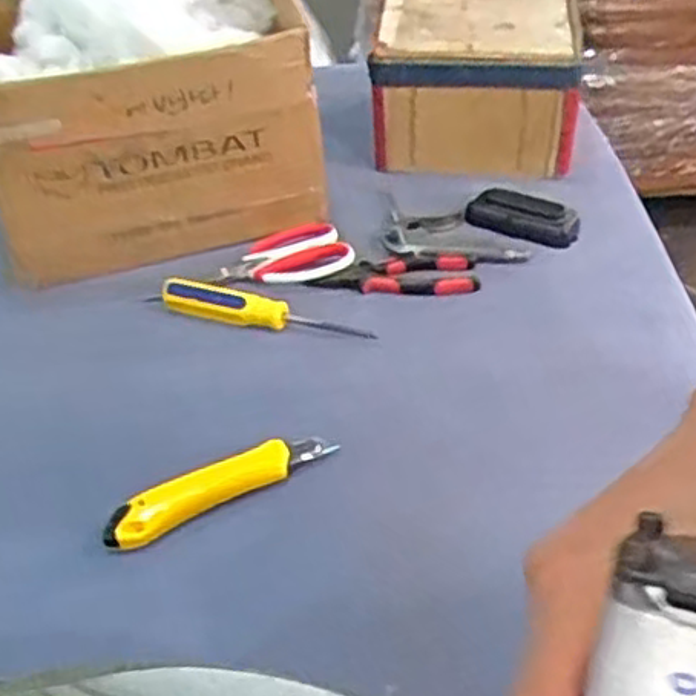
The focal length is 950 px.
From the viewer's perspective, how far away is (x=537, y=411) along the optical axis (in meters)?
0.745

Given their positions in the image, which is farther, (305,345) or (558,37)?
(558,37)

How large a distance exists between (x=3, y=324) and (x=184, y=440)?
25.3cm

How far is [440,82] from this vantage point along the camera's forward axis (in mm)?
994

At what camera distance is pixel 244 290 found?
2.787 feet

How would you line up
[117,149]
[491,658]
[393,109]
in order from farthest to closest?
[393,109], [117,149], [491,658]

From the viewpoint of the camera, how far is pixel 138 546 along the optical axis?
2.098ft

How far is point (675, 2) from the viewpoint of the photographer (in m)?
1.985

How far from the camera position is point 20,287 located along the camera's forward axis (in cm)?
89.2

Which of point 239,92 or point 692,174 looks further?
point 692,174

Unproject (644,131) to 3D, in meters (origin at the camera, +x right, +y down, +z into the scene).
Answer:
(0.670, -0.490, 2.150)

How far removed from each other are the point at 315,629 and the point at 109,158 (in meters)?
0.484

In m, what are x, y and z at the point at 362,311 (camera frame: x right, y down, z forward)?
(0.013, -0.032, 0.845)

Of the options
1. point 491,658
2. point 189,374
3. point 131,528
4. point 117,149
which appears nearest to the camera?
point 491,658

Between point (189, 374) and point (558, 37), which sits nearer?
point (189, 374)

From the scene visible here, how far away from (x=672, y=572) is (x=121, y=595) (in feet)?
1.496

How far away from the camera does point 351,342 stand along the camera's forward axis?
2.642 feet

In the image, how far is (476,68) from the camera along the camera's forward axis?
3.252ft

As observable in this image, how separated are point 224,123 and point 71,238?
0.177m

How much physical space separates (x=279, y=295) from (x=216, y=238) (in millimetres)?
117

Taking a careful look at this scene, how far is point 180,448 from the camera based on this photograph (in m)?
0.693

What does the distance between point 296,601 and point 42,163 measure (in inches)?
18.45

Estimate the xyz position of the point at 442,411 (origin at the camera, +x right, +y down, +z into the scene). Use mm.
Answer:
(74, 50, 741)
